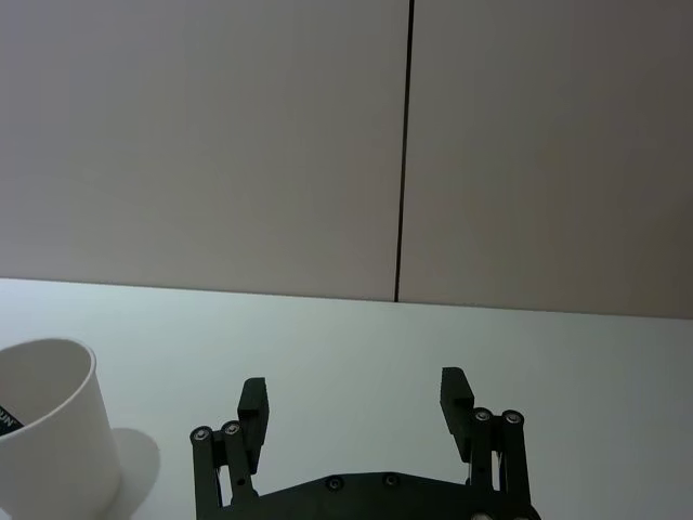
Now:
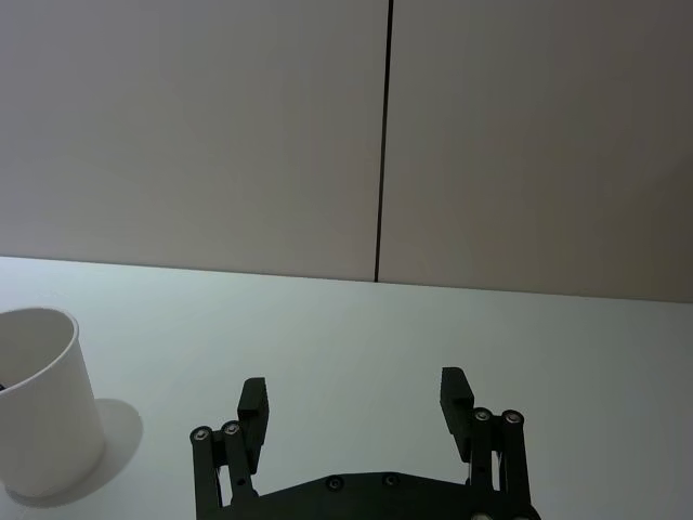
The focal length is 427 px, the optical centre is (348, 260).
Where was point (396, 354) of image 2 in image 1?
[420, 378]
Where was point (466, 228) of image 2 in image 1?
[489, 245]
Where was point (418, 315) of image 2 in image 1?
[441, 336]
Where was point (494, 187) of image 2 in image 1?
[518, 204]
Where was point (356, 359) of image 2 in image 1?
[379, 383]
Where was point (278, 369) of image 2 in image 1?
[299, 396]
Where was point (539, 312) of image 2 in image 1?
[567, 332]
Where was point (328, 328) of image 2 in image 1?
[349, 351]
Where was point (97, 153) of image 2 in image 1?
[113, 174]
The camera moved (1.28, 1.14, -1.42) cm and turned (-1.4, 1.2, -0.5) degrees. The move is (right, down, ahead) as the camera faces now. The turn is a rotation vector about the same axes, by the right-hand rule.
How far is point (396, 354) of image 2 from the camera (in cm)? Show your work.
Match in image 1: (420, 378)
Lens distortion: small
Without the rotation = (420, 378) rotated by (1.4, -1.2, 0.5) degrees = (409, 367)
Parallax in x = 409 - 396 = 13 px
Pixels from centre = 409 - 348 = 61 px
Depth = (focal length * move right - pixels from centre * move ahead) / parallax = (427 * 1.28 - 61 * (-1.42)) / 13 = (546.56 - (-86.62)) / 13 = 633.18 / 13 = 48.7 cm
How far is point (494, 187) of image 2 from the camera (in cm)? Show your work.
Match in image 1: (518, 204)
Lens distortion: small
Without the rotation = (518, 204) rotated by (1.4, -1.2, 0.5) degrees = (509, 195)
Parallax in x = 509 - 494 = 15 px
Pixels from centre = 509 - 348 = 161 px
Depth = (focal length * move right - pixels from centre * move ahead) / parallax = (427 * 1.28 - 161 * (-1.42)) / 15 = (546.56 - (-228.62)) / 15 = 775.18 / 15 = 51.7 cm
